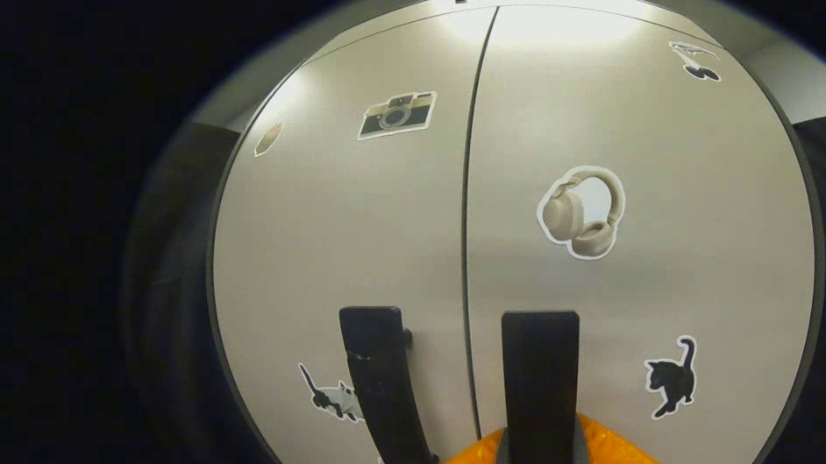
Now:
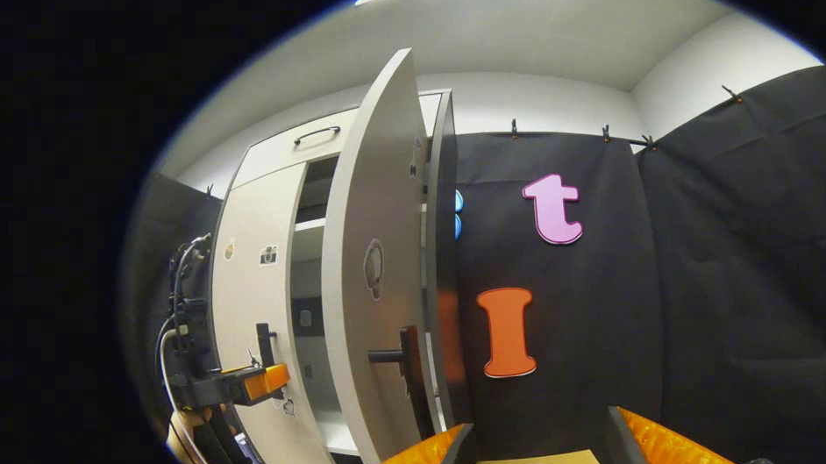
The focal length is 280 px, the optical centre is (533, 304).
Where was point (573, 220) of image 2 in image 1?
hidden
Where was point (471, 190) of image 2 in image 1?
hidden
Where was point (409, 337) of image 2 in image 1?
moved
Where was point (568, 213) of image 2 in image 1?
hidden
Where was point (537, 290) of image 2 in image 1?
hidden
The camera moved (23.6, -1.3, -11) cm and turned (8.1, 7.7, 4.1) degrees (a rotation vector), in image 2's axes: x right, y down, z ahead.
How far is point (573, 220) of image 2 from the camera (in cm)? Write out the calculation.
In image 1: hidden, so can't triangulate
Depth by eye ~ 90.2 cm
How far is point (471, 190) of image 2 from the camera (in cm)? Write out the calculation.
In image 1: hidden, so can't triangulate
Depth by eye ~ 85.4 cm
